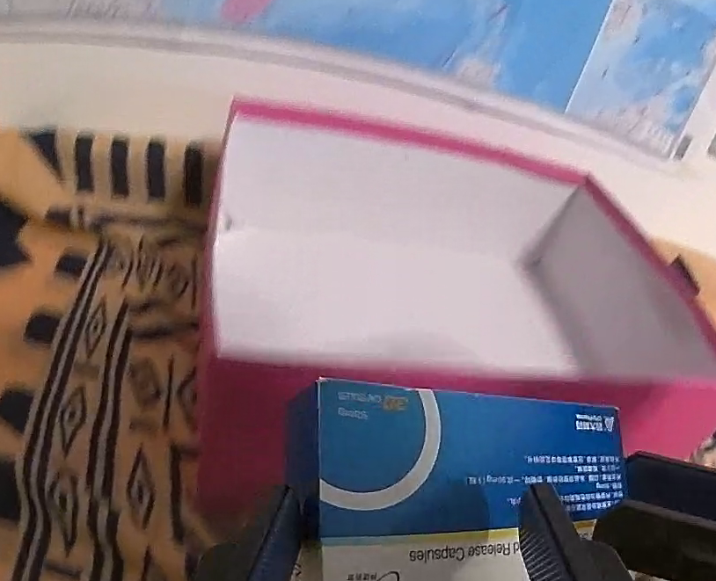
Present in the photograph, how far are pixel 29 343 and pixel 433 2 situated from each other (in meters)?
0.360

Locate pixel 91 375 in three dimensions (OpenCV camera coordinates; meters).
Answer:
(-0.150, 0.043, 0.275)

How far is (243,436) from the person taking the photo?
0.643 feet

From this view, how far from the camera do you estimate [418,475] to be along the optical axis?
0.121 metres

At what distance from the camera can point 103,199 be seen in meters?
0.384

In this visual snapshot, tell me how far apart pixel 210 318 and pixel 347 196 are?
0.244 metres

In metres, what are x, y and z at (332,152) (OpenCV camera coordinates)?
(-0.020, -0.099, 0.382)

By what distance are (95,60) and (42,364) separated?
0.777 feet

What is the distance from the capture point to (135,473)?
0.234m

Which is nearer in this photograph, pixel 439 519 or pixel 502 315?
pixel 439 519

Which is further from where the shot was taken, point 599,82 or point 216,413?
point 599,82

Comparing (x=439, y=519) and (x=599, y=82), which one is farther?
(x=599, y=82)

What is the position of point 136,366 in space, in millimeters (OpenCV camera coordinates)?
(-126, 40, 288)

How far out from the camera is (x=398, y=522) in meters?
0.113

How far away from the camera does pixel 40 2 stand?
12.66 inches

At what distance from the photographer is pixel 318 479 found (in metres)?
0.114

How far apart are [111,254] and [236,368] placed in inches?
9.70

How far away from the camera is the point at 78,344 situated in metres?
0.291

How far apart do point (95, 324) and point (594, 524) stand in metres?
0.291

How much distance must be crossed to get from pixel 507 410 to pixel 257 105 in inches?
11.22

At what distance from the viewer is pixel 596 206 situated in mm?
407

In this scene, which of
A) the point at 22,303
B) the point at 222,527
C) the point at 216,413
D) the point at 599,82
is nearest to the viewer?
the point at 216,413

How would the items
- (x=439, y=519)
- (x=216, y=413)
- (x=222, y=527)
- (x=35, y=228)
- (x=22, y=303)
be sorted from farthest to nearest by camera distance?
(x=35, y=228) → (x=22, y=303) → (x=222, y=527) → (x=216, y=413) → (x=439, y=519)
